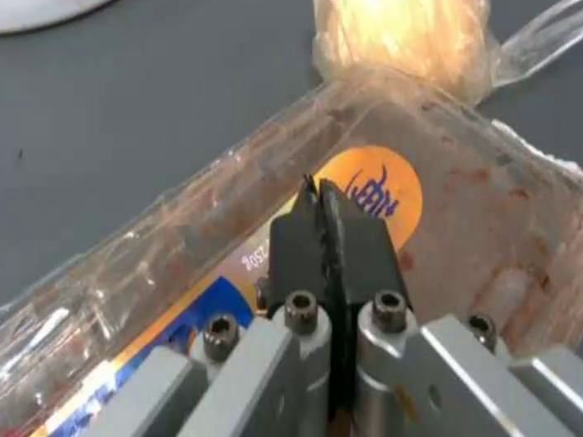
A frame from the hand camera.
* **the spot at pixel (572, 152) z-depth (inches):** 7.0
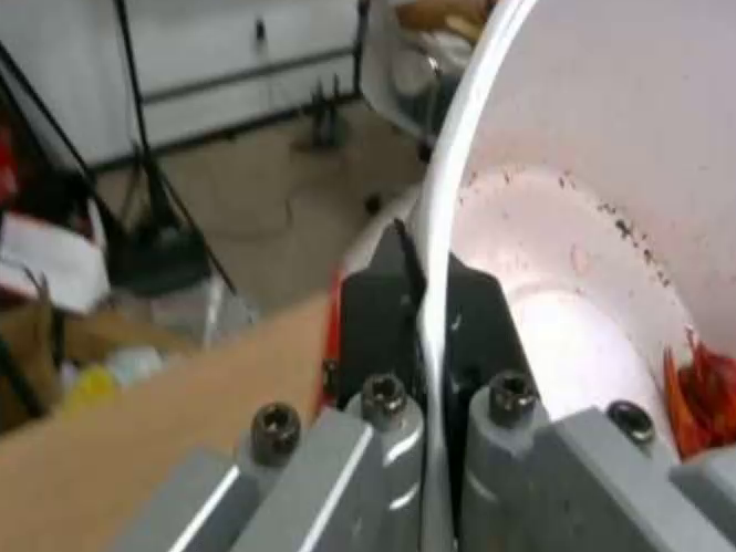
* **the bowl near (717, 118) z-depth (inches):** 8.9
